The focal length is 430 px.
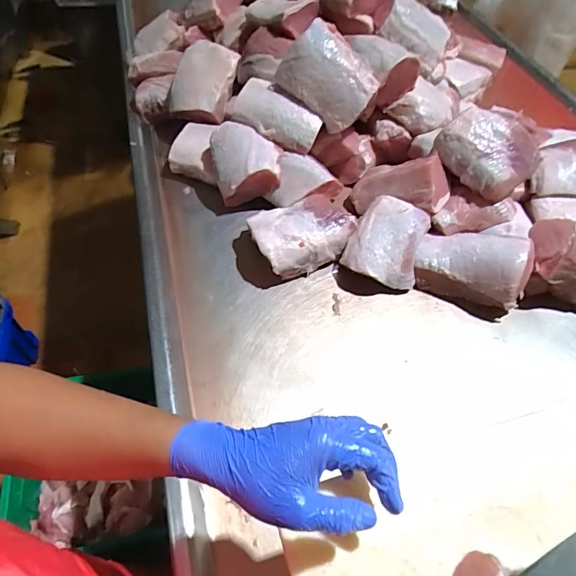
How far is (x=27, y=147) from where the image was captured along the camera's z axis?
2.016 metres

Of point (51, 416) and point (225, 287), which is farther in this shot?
point (225, 287)

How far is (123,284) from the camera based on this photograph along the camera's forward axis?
153.5 centimetres

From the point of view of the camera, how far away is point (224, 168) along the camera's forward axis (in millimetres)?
765

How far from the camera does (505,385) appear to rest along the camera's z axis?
63.8 cm

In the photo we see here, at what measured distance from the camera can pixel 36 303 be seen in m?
1.550

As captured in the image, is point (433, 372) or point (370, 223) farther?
point (370, 223)

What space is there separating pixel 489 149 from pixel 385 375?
42.6cm

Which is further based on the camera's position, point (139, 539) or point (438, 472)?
point (139, 539)

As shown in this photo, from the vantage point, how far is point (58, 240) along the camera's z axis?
1.646m

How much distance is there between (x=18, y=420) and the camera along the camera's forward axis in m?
0.328

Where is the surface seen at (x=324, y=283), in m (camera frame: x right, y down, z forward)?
(0.062, -0.008, 0.729)

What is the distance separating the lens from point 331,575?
33.6 centimetres

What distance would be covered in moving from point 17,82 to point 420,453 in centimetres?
254.7

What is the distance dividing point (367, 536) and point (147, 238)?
541 mm

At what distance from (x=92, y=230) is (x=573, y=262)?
1546 millimetres

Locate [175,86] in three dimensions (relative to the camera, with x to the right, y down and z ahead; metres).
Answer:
(-0.225, -0.402, 0.860)

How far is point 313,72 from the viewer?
2.503 ft

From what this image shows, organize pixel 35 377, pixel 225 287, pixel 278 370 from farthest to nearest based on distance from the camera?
pixel 225 287 → pixel 278 370 → pixel 35 377

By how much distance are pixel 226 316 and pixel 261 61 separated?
1.655 ft

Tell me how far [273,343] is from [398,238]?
0.878 feet

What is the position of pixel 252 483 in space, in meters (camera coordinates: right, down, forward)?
(-0.025, 0.138, 0.305)

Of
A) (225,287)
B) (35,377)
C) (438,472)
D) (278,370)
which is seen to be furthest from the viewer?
(225,287)
